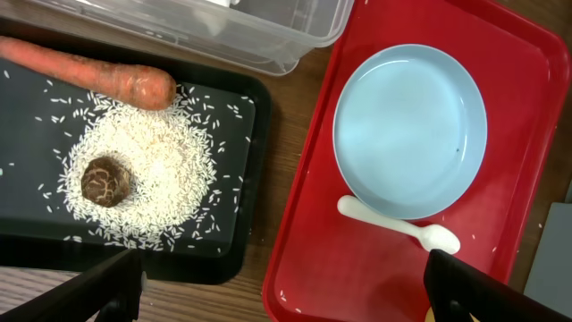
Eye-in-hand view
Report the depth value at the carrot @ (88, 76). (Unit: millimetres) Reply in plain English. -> About 236 mm.
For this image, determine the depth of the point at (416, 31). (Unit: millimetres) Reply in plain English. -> Maybe 323 mm.
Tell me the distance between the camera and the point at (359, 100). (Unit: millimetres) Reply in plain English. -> Close to 306 mm.
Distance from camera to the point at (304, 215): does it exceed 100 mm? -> Yes
